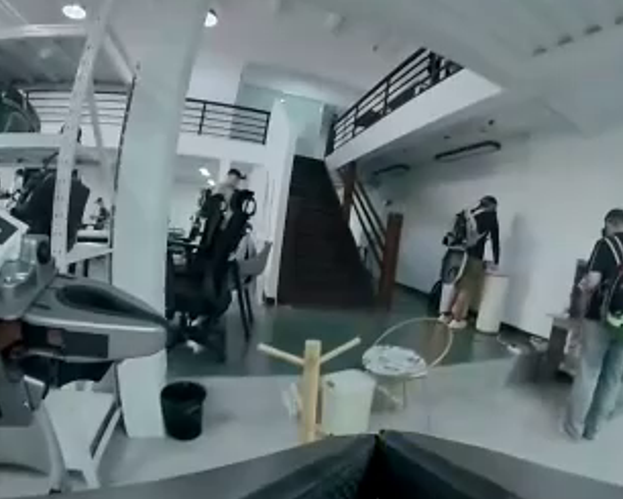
<question>I'd like to know how much farther the spot at (x=524, y=56) is than the wooden stand @ (x=310, y=377) from where the camera is. Report lengths in meters.</question>
<answer>Around 1.51 metres</answer>
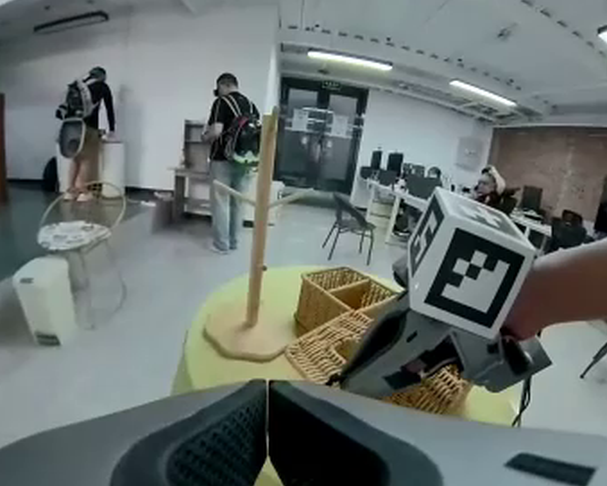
<question>I'd like to know how much farther the spot at (x=312, y=210) is than the spot at (x=59, y=355) from where the camera is. Report lengths in meters.</question>
<answer>Around 4.24 metres</answer>
